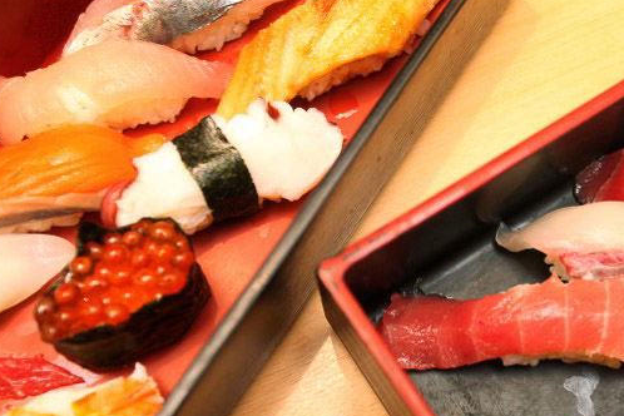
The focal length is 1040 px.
How far should the jaws open to grab the nori seaweed strip seen at (218, 171)?
Answer:
1.4 centimetres
Quick one: depth of the ikura gunkan maki?
(1) 25.9 centimetres (2) 49.8 centimetres (3) 95.7 centimetres (4) 13.5 centimetres
Answer:
1
